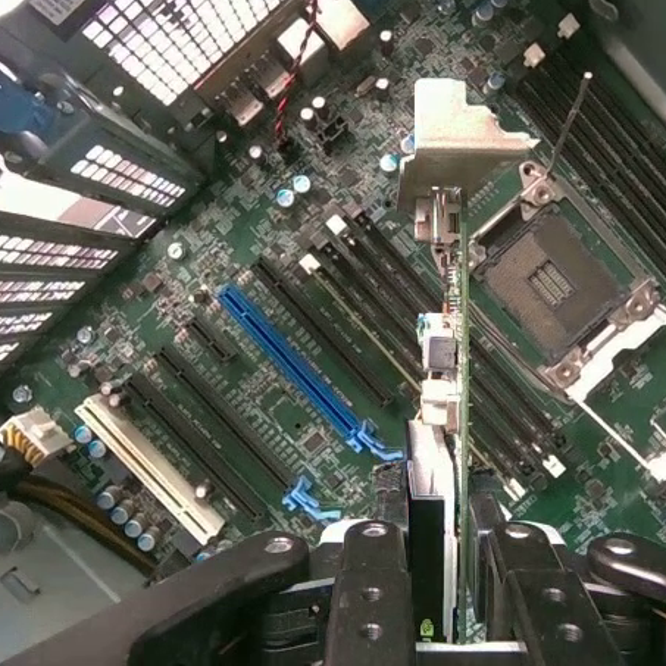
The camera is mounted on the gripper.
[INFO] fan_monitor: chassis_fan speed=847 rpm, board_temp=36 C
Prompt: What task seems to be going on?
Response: Installing or removing an expansion card

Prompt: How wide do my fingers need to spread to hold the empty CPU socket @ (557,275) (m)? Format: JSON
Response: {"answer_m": 0.061}

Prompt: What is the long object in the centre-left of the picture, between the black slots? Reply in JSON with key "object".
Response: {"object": "blue expansion slot"}

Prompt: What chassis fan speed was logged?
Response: The logged chassis fan speed was 847 rpm.

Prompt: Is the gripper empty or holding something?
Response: Holding something

